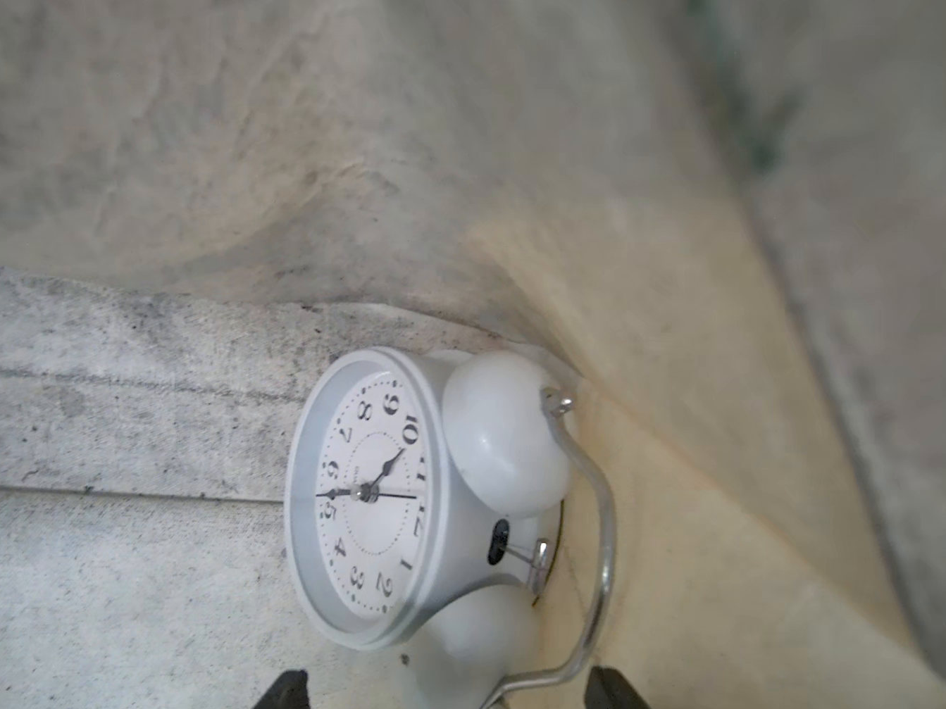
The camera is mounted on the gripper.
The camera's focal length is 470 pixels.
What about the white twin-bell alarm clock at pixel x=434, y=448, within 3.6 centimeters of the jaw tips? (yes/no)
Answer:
no
